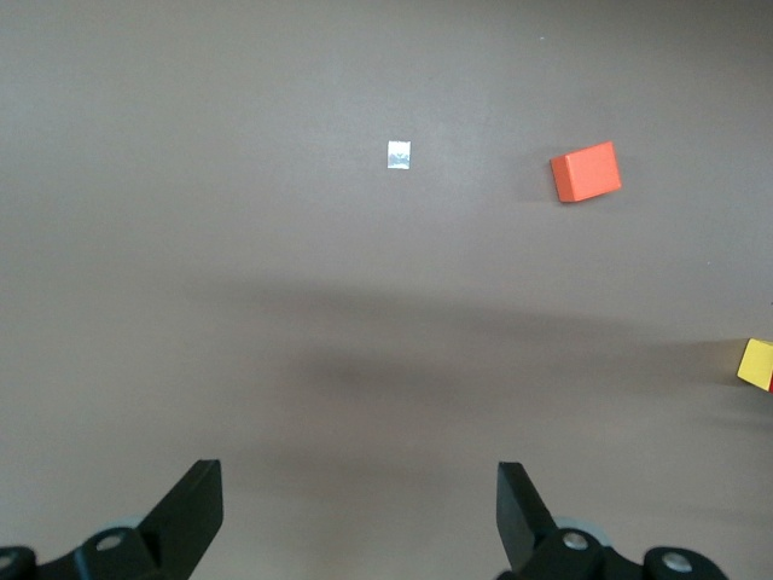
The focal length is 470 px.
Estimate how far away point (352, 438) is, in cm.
58.0
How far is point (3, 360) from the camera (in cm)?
56.8
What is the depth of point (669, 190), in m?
0.523
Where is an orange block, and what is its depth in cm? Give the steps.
Position in the image: (586, 174)
Endpoints: (580, 150), (593, 195)
Size in pixels = √((593 − 580)² + (195 − 150)²) = 47 px
Actual size ≈ 4.7 cm
Distance from the camera = focal length × actual size / size in pixels = 470 × 4.7 / 47 = 47.0 cm
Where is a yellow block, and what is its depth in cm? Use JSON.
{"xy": [755, 369], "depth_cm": 53.6}
